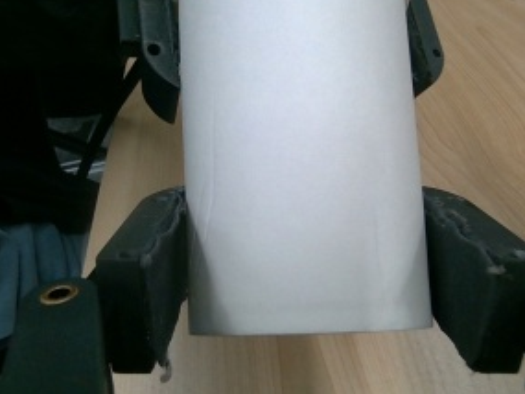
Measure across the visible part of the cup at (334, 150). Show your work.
Real span ~ 5.1 cm
Edge pixels: (185, 157), (417, 147)
Span in pixels = sqrt((417 - 185)**2 + (157 - 147)**2) = 232 px
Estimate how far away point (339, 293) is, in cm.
7.6
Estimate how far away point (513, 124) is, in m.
0.279
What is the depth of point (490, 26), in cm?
36.7
